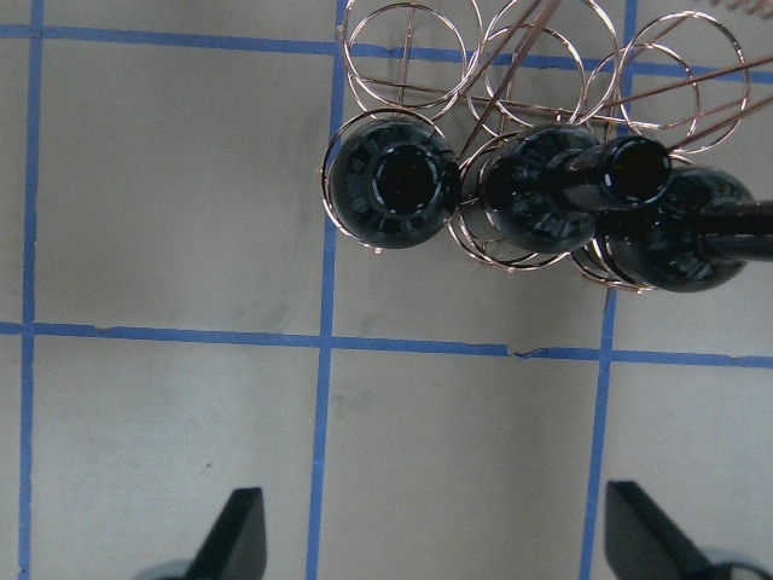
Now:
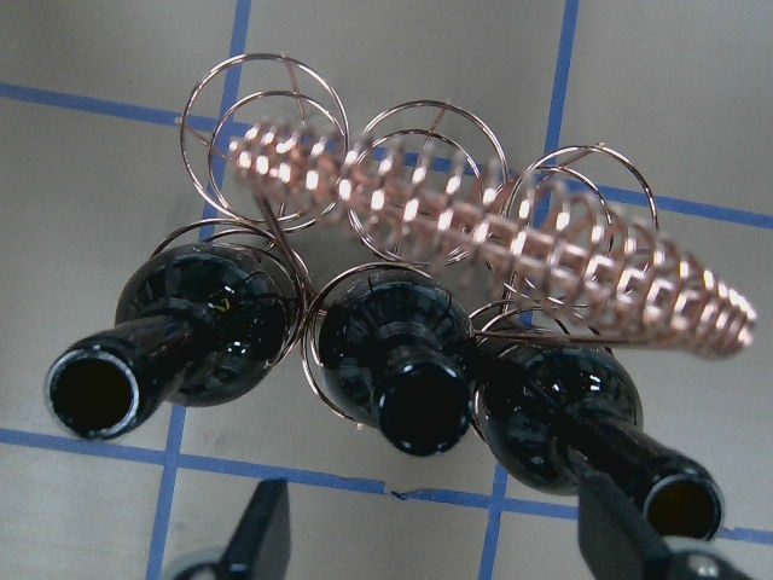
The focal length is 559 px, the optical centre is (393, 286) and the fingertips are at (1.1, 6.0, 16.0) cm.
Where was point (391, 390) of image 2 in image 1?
[617, 167]
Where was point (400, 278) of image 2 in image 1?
[546, 129]
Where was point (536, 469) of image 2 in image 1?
[673, 271]
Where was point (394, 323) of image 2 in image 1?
[556, 156]
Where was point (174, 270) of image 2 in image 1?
[369, 141]
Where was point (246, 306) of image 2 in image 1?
[435, 159]
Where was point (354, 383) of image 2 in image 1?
[526, 215]
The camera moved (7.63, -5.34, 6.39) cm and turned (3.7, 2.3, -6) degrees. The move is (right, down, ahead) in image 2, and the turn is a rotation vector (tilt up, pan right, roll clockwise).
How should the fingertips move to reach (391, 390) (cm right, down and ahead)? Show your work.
Same point in image 1: (617, 167)
Lens distortion: small
Without the rotation = (617, 167) rotated by (-3.7, -2.3, 6) degrees = (598, 228)
Disparity in x = 598 - 391 = 207 px
Pixels from centre = 598 - 393 = 205 px
Depth = (focal length * move right - pixels from centre * move ahead) / disparity = (559 * 7.63 - 205 * 6.39) / 207 = (4265.17 - 1309.95) / 207 = 2955.22 / 207 = 14.3 cm
Right of the camera = (x - centre x) * depth / focal length = (391 - 393) * 14.3 / 559 = -0.1 cm
Down from the camera = (y - centre y) * depth / focal length = (390 - 286) * 14.3 / 559 = 2.7 cm
From the fingertips = (right, down, depth) - fingertips = (-0.1, 2.7, 14.3) - (1.1, 6.0, 16.0) = (-1.2, -3.3, -1.7) cm
Between the fingers? no
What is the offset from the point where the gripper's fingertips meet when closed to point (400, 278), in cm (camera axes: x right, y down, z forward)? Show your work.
Same point in image 1: (546, 129)
Lens distortion: small
Without the rotation = (546, 129) rotated by (-3.7, -2.3, 6) degrees = (533, 184)
Disparity in x = 533 - 400 = 133 px
Pixels from centre = 533 - 393 = 140 px
Depth = (focal length * move right - pixels from centre * move ahead) / disparity = (559 * 7.63 - 140 * 6.39) / 133 = (4265.17 - 894.6) / 133 = 3370.57 / 133 = 25.3 cm
Right of the camera = (x - centre x) * depth / focal length = (400 - 393) * 25.3 / 559 = 0.3 cm
Down from the camera = (y - centre y) * depth / focal length = (278 - 286) * 25.3 / 559 = -0.4 cm
From the fingertips = (right, down, depth) - fingertips = (0.3, -0.4, 25.3) - (1.1, 6.0, 16.0) = (-0.8, -6.4, 9.3) cm
Between the fingers? no
